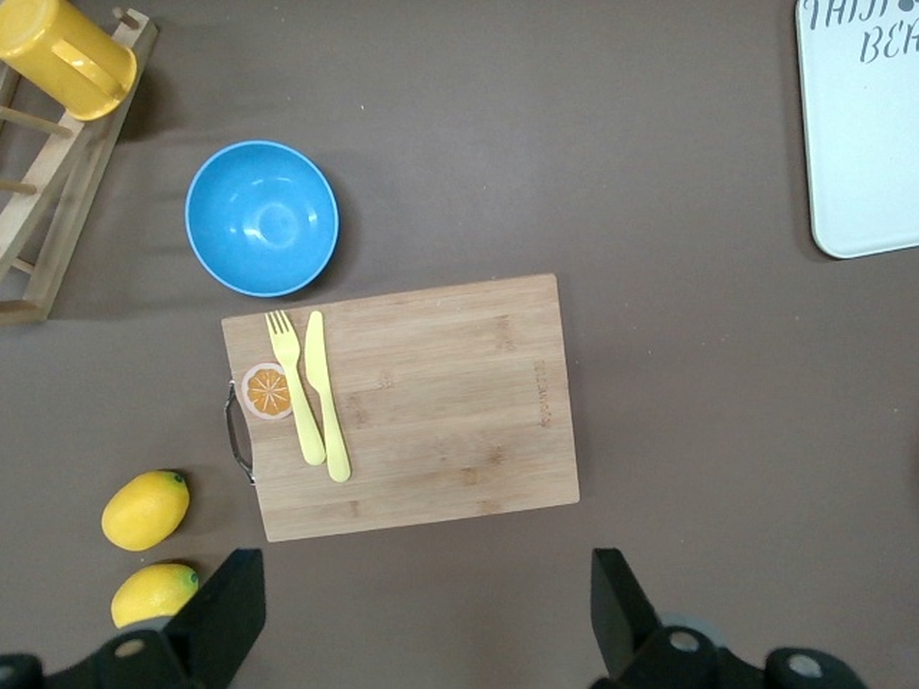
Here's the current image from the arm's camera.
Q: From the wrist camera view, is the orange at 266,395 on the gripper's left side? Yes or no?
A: yes
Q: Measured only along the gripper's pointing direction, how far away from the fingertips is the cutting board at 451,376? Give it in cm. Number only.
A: 38.7
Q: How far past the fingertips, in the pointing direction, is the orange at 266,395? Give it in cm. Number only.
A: 38.3
